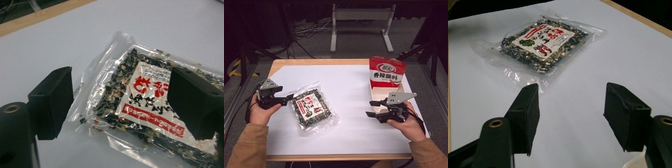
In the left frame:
Operator: Camera-to-packet near (145, 101) range?
Robot: About 20.2 centimetres.
Operator: Camera-to-point at (95, 27) range?
Robot: About 31.1 centimetres.
Operator: Camera-to-point at (161, 56) range?
Robot: About 25.3 centimetres.
Operator: Camera-to-point at (171, 20) range?
Robot: About 32.5 centimetres.
